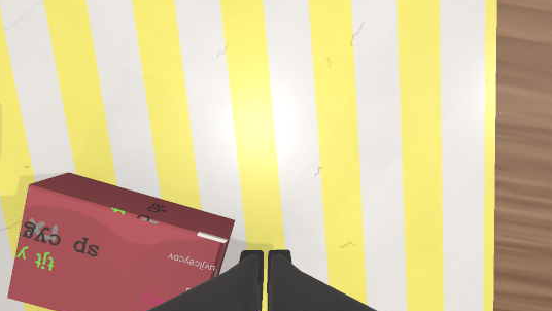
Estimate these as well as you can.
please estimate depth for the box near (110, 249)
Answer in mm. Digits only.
116
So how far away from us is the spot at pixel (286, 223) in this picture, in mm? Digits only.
138
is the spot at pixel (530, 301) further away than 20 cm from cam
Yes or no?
no
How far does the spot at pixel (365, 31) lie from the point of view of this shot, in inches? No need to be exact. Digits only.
5
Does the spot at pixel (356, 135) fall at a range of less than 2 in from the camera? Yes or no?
no
